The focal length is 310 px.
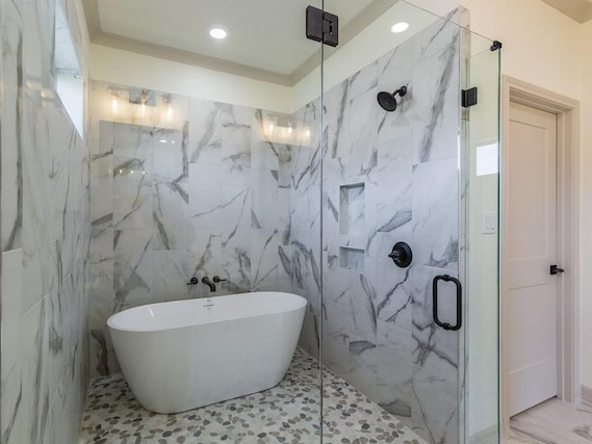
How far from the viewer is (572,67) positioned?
7.18ft

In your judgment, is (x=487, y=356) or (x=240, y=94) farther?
(x=240, y=94)

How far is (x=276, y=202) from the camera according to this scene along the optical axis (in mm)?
3020

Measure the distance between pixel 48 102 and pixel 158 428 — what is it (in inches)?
73.2

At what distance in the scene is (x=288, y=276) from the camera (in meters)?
2.97

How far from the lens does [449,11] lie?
5.54ft

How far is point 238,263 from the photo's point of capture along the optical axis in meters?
2.91

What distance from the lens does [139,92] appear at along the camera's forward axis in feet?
8.30

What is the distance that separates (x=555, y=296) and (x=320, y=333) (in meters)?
1.73

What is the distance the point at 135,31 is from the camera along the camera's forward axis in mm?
2351

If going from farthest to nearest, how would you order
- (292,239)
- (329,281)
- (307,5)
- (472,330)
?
(292,239) > (329,281) > (307,5) > (472,330)

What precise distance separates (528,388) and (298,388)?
1575mm

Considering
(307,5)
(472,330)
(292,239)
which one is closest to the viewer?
(472,330)

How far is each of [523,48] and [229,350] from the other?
8.76ft

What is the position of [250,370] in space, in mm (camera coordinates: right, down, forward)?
(-323, 1041, 2141)

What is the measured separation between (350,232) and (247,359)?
3.82ft

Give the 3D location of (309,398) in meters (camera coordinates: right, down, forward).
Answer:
(0.09, 1.27, 2.21)

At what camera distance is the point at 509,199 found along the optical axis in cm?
203

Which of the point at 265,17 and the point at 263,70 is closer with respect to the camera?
the point at 265,17

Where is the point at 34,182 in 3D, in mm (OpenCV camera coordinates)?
(-775, -117, 892)

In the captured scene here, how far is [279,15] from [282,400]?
2.74 m

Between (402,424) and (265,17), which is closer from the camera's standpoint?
(402,424)

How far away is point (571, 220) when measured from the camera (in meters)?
2.23
